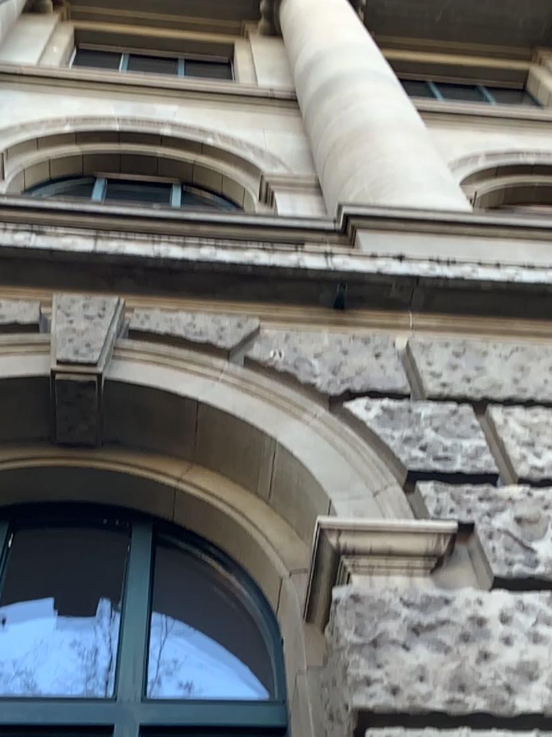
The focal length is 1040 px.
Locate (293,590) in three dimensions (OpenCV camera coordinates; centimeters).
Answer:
(6, 75, 352)

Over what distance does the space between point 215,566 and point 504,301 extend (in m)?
1.76

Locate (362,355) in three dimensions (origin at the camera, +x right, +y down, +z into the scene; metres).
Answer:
(0.35, -0.05, 4.22)

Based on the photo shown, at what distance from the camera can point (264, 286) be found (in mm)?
4538

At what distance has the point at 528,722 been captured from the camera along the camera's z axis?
2580 millimetres

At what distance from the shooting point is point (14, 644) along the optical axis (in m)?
4.60

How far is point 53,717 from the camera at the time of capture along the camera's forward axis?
3189 mm

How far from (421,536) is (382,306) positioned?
1.59 meters

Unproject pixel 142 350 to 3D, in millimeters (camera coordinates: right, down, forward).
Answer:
(-531, -71, 4144)

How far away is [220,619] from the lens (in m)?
4.36

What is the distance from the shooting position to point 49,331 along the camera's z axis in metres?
4.13

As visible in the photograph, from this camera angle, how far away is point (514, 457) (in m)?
3.65

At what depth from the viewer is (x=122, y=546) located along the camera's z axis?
4002 millimetres

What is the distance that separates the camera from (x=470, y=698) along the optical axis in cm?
262
